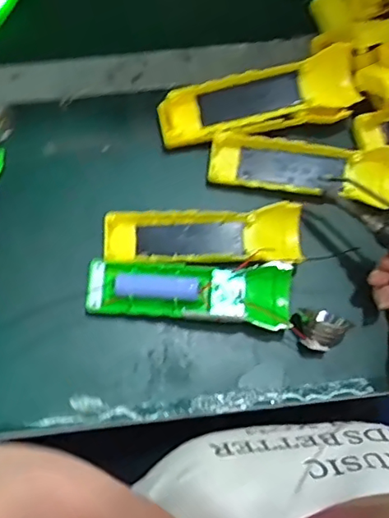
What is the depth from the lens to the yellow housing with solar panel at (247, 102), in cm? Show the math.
Opposite edges: (159, 126), (353, 77)
True size across the line of sight ≈ 17.9 cm
Apparent size = √((353 - 159)² + (126 - 77)²) = 200 px
Focal length ≈ 550 px
Distance = focal length × true size / apparent size = 550 × 17.9 / 200 = 49.2 cm
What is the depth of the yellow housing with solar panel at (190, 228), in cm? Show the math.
Opposite edges: (103, 232), (300, 232)
True size across the line of sight ≈ 16.4 cm
Apparent size = 300 - 103 = 197 px
Distance = focal length × true size / apparent size = 550 × 16.4 / 197 = 45.8 cm
